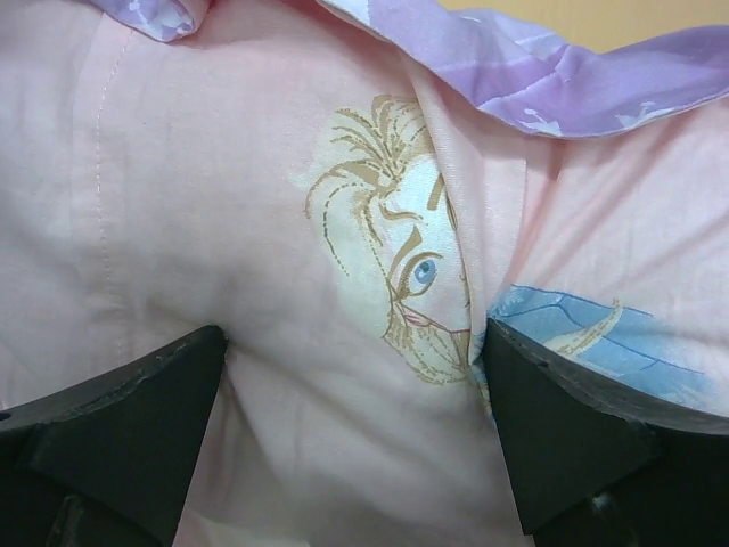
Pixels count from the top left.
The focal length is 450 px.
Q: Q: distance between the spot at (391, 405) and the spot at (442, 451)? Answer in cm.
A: 2.2 centimeters
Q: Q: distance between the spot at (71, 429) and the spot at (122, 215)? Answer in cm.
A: 8.1 centimeters
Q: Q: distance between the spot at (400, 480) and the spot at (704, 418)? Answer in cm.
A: 9.1 centimeters
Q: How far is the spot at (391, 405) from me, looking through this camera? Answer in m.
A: 0.139 meters
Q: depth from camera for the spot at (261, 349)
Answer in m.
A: 0.141 meters
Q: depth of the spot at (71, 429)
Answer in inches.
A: 2.9 inches
